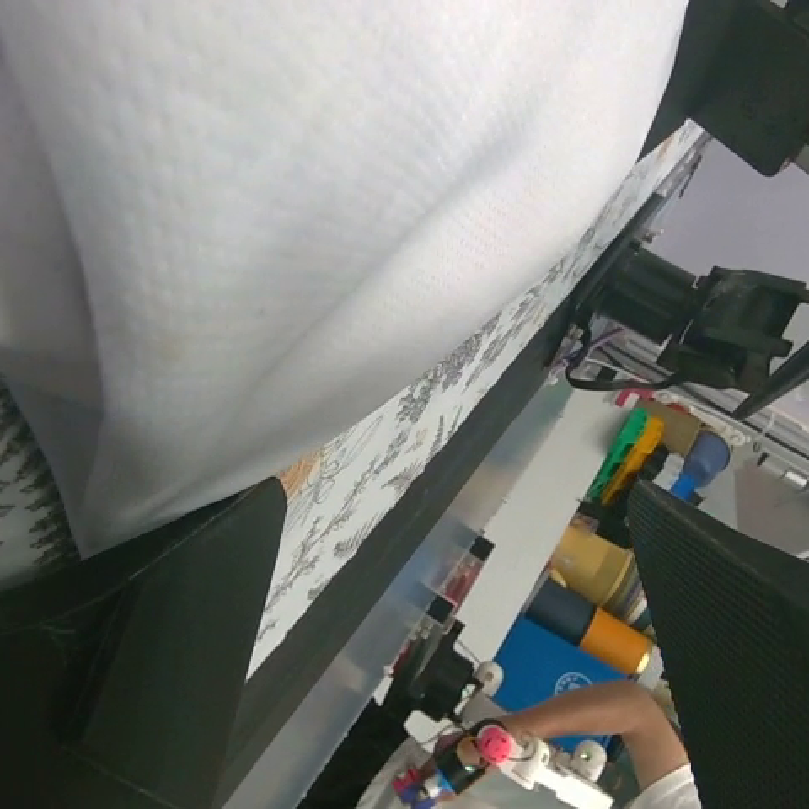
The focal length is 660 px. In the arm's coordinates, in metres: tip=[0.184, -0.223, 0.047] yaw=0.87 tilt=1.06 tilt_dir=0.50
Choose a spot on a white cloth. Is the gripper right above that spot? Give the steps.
White cloth: at (110, 257)
Spot straight below the gripper: (307, 405)
Gap right in the image ≈ -0.019 m
Gap up in the image ≈ 0.095 m
Image right, in the arm's axes = (cos(yaw), sin(yaw)) = (cos(0.87), sin(0.87)) = (0.645, 0.764)
Image up, in the arm's axes = (-sin(yaw), cos(yaw)) = (-0.764, 0.645)
Move = gap right × image right + gap up × image up = -0.019 × (0.645, 0.764) + 0.095 × (-0.764, 0.645) = (-0.085, 0.047) m
New position = tip + move = (0.184, -0.223) + (-0.085, 0.047) = (0.099, -0.176) m
Length of the move = √((-0.085)² + 0.047²) = 0.097 m
Lined up (within 0.02 m)? 0.097 ≥ 0.02, so no
